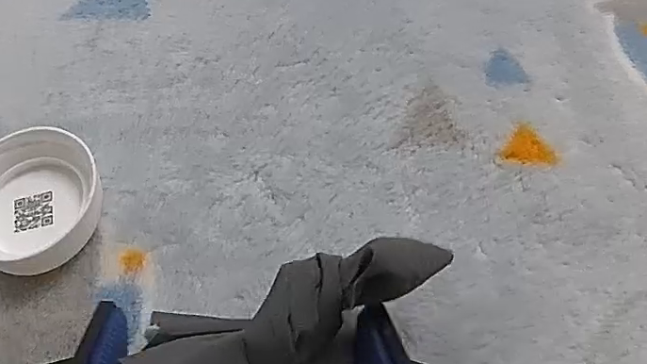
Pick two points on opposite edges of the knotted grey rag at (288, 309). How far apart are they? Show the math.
Real size ≈ 1.9 cm
Edges: (276, 277), (308, 362)
Size in pixels = √((308 - 276)² + (362 - 277)²) = 91 px
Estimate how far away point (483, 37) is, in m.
0.17
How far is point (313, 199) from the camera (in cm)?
14.5
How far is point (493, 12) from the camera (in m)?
0.18
